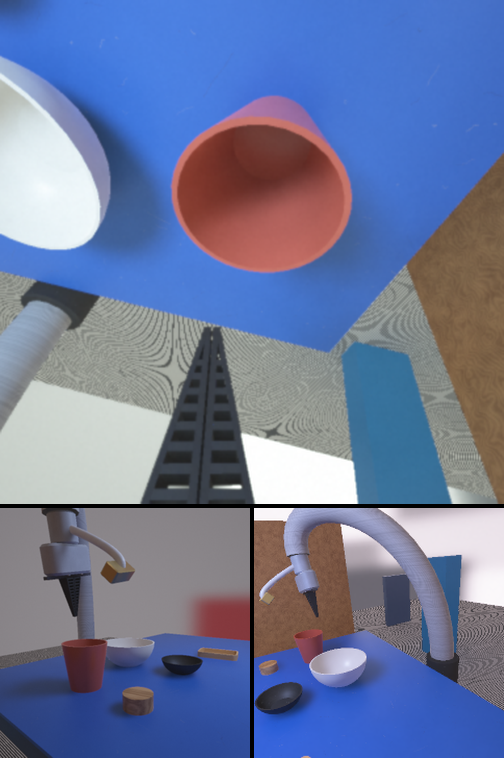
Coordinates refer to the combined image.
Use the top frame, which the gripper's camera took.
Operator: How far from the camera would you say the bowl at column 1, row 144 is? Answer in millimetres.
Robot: 218 mm
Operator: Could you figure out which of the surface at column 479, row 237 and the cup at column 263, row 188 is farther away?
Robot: The surface at column 479, row 237
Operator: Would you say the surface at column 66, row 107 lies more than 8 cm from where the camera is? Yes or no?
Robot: Yes
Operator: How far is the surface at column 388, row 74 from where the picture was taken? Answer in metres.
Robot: 0.166 m
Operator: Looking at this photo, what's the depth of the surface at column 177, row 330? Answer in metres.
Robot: 2.231 m
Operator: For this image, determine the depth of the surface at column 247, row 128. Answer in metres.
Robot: 0.192 m
